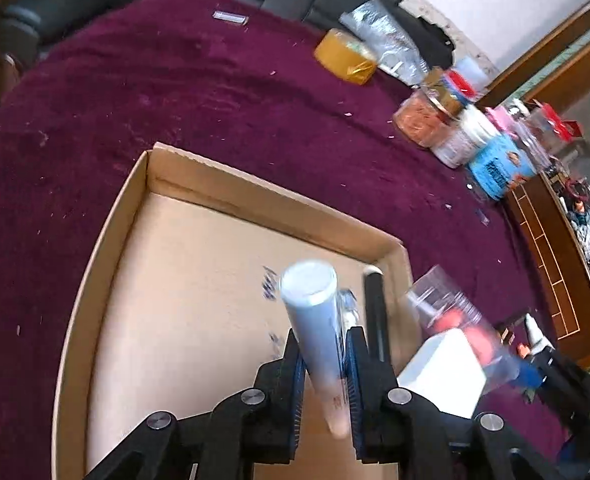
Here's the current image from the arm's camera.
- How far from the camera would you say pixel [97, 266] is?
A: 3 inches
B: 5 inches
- B
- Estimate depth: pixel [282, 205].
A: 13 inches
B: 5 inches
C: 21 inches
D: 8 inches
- D
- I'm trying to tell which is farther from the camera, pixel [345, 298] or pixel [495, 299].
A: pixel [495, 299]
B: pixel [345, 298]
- A
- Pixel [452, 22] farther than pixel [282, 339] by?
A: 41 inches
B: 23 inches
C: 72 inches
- A
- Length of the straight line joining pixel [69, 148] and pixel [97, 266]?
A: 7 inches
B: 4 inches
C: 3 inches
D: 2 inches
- B
